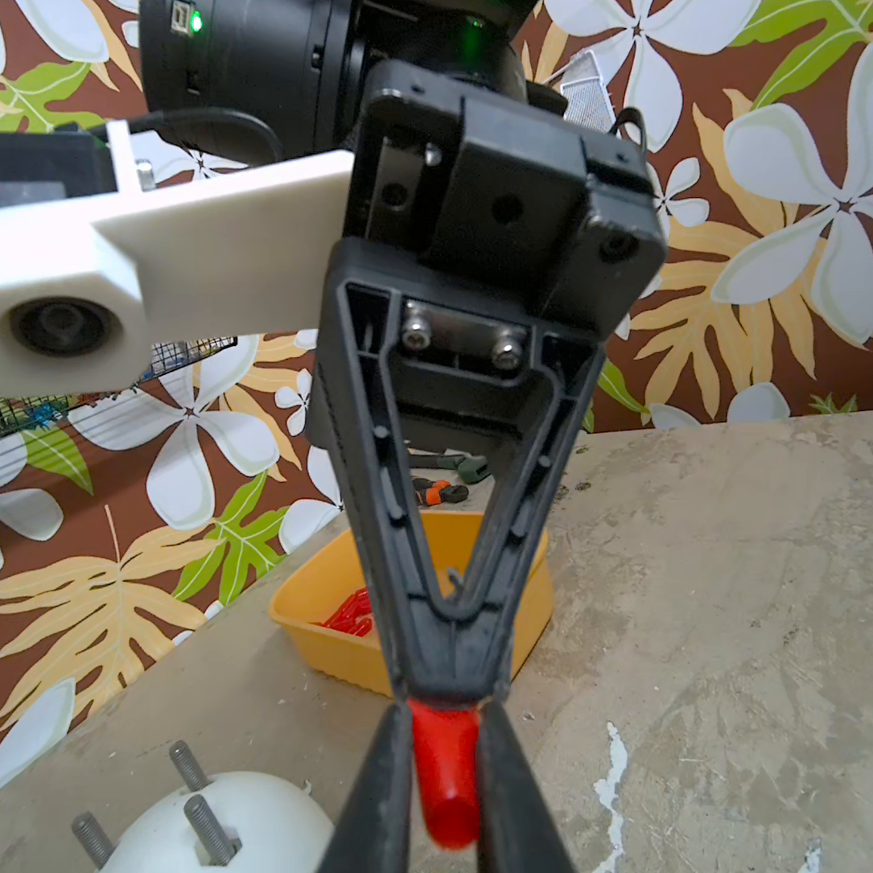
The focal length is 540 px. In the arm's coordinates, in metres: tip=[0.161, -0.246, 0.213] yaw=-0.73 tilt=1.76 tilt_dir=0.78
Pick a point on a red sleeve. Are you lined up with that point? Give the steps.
Red sleeve: at (446, 779)
Where the gripper would land if lowered vertically: (448, 734)
Gap right in the image ≈ 0.001 m
Gap up in the image ≈ -0.013 m
Image right, in the arm's axes = (cos(yaw), sin(yaw)) = (cos(-0.73), sin(-0.73)) = (0.745, -0.667)
Image up, in the arm's axes = (-sin(yaw), cos(yaw)) = (0.667, 0.745)
Move = gap right * image right + gap up * image up = 0.001 * (0.745, -0.667) + (-0.013) * (0.667, 0.745) = (-0.008, -0.010) m
Goal = tip + move = (0.161, -0.246) + (-0.008, -0.010) = (0.153, -0.256) m
Length of the move = sqrt((-0.008)^2 + (-0.010)^2) = 0.013 m
Lined up (within 0.02 m)? 0.013 < 0.02, so yes
